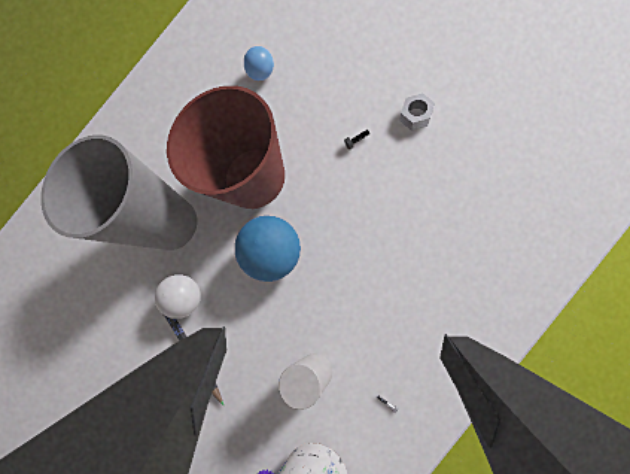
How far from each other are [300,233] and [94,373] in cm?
25.0

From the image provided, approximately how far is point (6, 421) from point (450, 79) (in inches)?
22.01

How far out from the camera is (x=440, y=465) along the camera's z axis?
101.2cm

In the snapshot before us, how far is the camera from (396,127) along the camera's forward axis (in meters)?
0.318

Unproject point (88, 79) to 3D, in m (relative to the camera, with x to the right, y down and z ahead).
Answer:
(-1.150, -0.795, 1.638)

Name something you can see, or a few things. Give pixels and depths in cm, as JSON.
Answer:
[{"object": "cup", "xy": [227, 148], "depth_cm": 32.1}, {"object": "bolt", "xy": [355, 139], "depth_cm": 31.4}, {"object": "ball", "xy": [267, 248], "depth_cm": 25.5}, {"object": "cylinder", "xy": [304, 380], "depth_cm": 22.0}]

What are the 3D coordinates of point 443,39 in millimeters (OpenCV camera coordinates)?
(121, -188, 330)

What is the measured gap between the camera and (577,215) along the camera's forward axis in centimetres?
27.5

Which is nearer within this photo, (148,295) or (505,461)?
(505,461)

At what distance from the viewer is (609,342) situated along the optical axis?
1.016 m

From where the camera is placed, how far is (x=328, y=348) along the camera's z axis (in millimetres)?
283

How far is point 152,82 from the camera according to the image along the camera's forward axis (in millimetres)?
385

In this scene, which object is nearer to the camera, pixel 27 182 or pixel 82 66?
pixel 27 182

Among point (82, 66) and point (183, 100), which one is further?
point (82, 66)

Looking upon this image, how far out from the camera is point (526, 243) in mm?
276

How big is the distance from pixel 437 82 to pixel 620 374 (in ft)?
3.778

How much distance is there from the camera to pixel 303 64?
1.156ft

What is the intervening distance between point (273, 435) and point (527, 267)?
25.0 centimetres
